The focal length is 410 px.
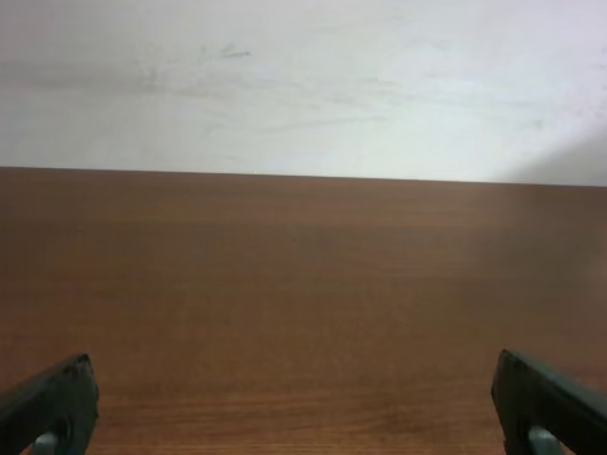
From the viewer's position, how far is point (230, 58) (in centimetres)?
54.3

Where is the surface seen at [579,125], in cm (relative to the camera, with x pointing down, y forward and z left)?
(-15.5, 62.3, -42.0)

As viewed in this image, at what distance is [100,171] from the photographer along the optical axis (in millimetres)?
599

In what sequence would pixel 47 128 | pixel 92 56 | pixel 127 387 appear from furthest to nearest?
pixel 47 128, pixel 92 56, pixel 127 387

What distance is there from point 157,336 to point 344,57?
16.67 inches

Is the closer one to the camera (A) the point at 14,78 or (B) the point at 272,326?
(B) the point at 272,326

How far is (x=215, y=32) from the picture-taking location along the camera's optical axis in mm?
526

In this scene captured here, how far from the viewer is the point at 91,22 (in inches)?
20.04

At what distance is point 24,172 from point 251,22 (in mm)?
383

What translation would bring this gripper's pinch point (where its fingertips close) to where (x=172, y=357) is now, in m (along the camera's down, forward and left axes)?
(0.067, 0.222, 0.100)

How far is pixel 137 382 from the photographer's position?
294 millimetres

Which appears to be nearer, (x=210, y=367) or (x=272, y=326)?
(x=210, y=367)

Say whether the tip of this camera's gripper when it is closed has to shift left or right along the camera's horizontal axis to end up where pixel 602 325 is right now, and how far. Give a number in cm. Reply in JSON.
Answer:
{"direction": "right", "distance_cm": 28.1}

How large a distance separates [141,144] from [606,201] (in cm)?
70.5

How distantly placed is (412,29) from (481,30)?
0.093 metres

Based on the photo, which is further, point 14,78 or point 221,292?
point 14,78

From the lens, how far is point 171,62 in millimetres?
539

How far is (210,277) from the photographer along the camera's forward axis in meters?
0.404

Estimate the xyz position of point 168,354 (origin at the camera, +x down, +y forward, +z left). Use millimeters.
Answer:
(99, 318, 105)

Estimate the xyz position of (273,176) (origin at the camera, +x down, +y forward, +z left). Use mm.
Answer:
(-78, 624, 45)

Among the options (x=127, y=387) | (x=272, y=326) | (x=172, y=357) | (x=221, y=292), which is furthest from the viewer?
(x=221, y=292)

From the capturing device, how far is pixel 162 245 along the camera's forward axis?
44.7 centimetres

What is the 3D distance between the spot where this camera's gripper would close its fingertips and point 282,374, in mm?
228

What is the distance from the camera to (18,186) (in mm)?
542

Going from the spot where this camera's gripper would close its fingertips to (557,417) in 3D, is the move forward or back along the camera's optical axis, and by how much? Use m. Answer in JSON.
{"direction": "back", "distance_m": 0.022}

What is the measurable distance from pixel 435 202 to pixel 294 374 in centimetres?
36.6

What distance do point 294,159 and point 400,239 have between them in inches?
8.51
